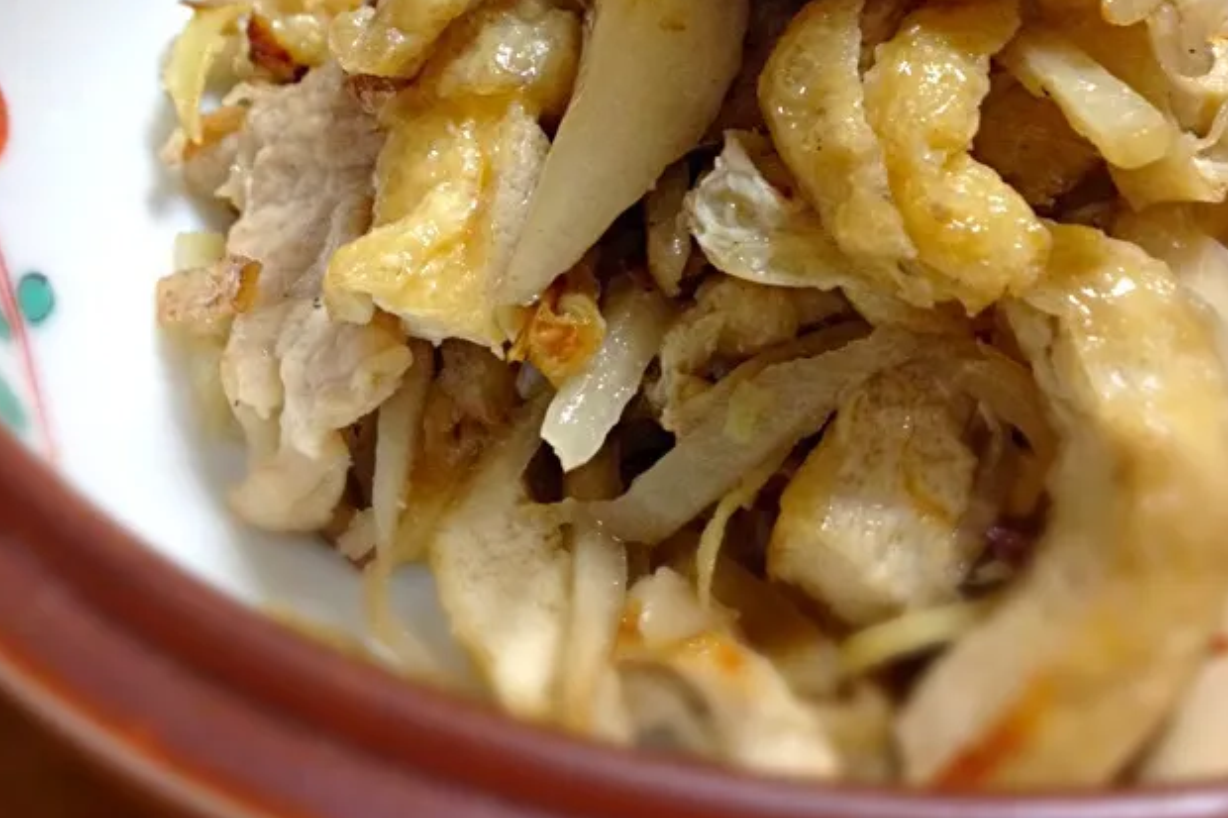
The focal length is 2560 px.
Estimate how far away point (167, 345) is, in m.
0.29
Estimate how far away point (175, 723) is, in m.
0.20
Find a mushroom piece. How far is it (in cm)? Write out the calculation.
Location: (1098, 539)
Edge pixels: (1034, 785), (1165, 270)
Size in pixels = sqrt((1165 - 1034)^2 + (785 - 270)^2) = 531 px
Real size ≈ 4.2 cm
Depth = focal length * real size / size in pixels = 2560 * 4.2 / 531 = 20.2 cm
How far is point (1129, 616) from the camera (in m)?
0.20
